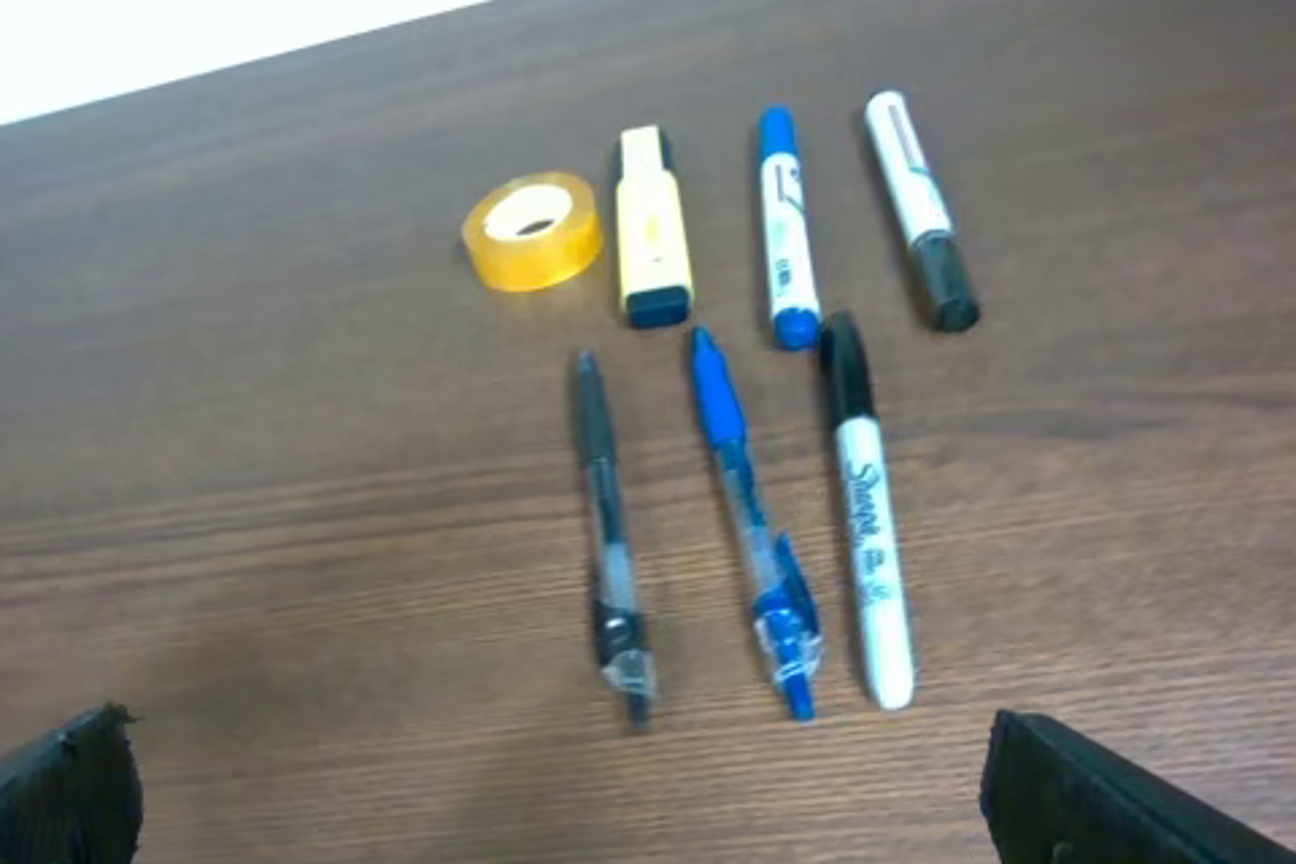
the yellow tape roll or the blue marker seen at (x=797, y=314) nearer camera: the blue marker
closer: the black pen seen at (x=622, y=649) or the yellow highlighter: the black pen
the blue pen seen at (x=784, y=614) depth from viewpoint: 9.0in
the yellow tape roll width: 2.1in
